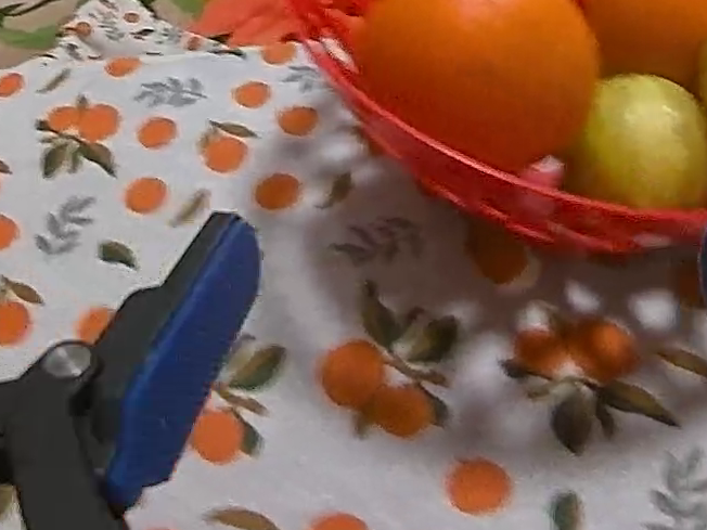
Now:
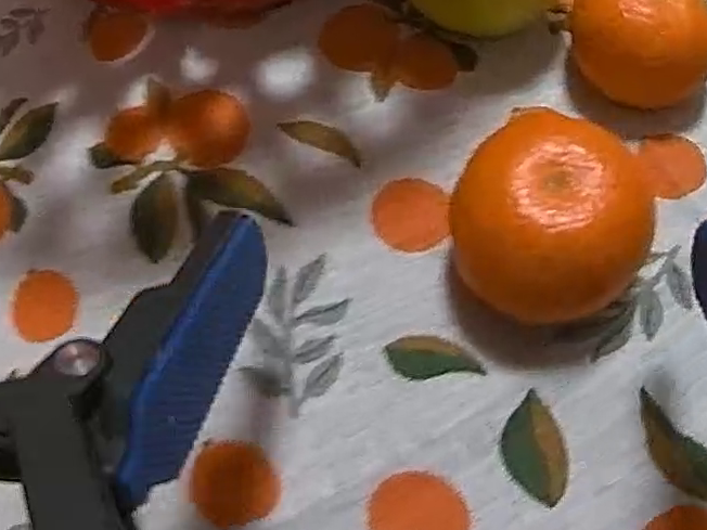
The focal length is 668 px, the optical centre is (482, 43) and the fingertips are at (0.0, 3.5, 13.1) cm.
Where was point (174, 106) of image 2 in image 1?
[572, 332]
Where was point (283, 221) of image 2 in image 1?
[671, 424]
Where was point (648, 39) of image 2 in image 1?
out of view
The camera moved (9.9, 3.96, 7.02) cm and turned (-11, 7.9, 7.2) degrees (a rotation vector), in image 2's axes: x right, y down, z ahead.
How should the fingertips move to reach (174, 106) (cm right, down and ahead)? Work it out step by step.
Match in image 1: (572, 332)
Lens distortion: too large to triangulate
Depth by eye ≈ 17.8 cm
Right of the camera ≈ -8.9 cm
Down from the camera ≈ 1.8 cm
Offset = (right, down, depth) − fingertips = (-8.9, 1.8, 17.8) − (0.0, 3.5, 13.1) = (-8.9, -1.7, 4.7) cm
Is that point where the fingertips would close? no
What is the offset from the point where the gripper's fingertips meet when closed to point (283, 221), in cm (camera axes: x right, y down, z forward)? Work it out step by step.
Match in image 1: (671, 424)
Lens distortion: too large to triangulate
Depth by eye ≈ 15.7 cm
Right of the camera ≈ -5.0 cm
Down from the camera ≈ 4.4 cm
Offset = (right, down, depth) − fingertips = (-5.0, 4.4, 15.7) − (0.0, 3.5, 13.1) = (-5.0, 0.9, 2.6) cm
Is that point where the fingertips would close? no
